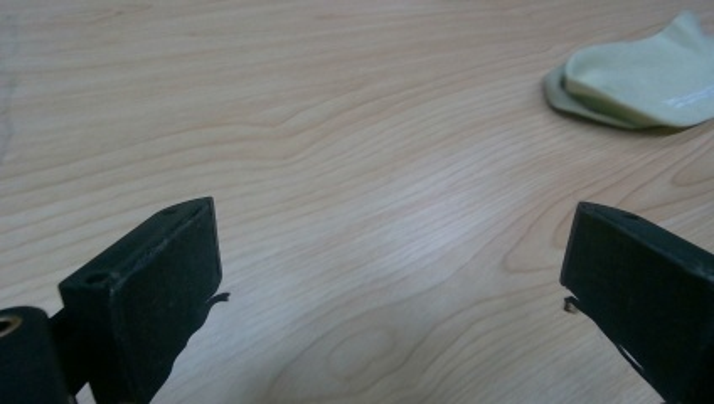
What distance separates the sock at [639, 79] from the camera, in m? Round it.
The sock at [639, 79] sits 0.23 meters from the camera.
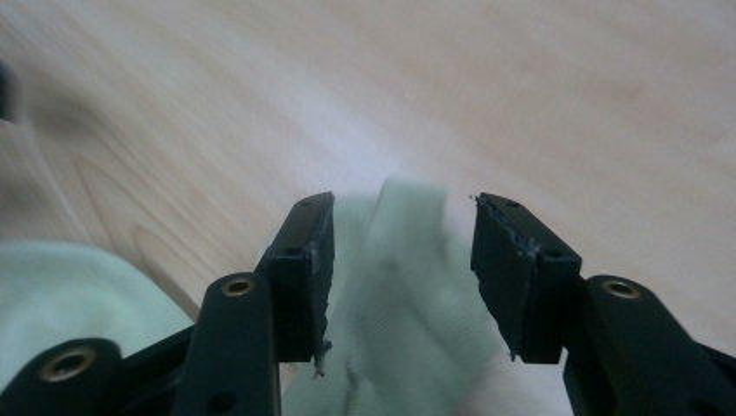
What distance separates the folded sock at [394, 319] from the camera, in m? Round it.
The folded sock at [394, 319] sits 0.14 meters from the camera.
